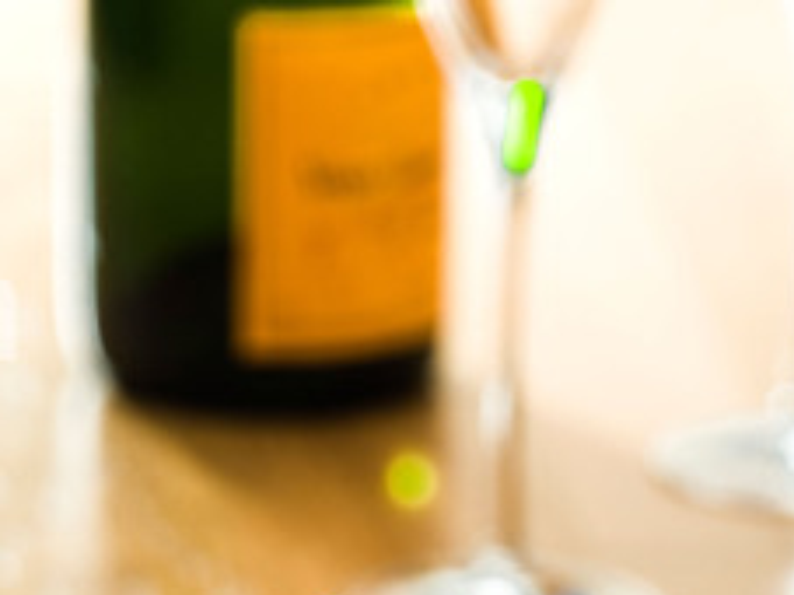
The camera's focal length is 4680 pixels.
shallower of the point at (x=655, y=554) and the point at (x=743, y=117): the point at (x=655, y=554)
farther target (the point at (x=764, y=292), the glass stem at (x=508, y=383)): the point at (x=764, y=292)
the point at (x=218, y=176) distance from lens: 0.94 metres
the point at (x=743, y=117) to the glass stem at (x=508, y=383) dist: 0.28 metres
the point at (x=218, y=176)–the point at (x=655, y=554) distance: 0.13 metres
